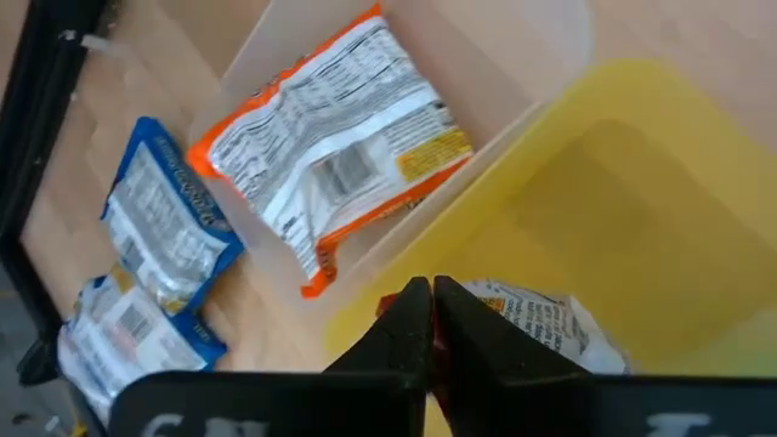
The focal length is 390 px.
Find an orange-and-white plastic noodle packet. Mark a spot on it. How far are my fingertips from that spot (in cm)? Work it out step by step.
Where the fingertips would meet: pixel (428, 291), depth ~ 11.0 cm
Orange-and-white plastic noodle packet: pixel (344, 143), depth ~ 19.3 cm
Forward = object depth - fingertip depth = 19.3 - 11.0 = 8.3 cm
Right of the fingertips ~ -3.4 cm
Down from the fingertips ~ -5.8 cm
Straight-line distance = sqrt(forward**2 + right**2 + down**2) = sqrt(8.3**2 + (-3.4)**2 + (-5.8)**2) = 10.7 cm
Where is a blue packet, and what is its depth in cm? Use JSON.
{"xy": [174, 238], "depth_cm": 29.3}
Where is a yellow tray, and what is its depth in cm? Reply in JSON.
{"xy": [619, 213], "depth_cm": 19.1}
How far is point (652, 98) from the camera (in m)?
0.179
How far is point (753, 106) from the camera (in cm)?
16.4
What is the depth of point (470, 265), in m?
0.229
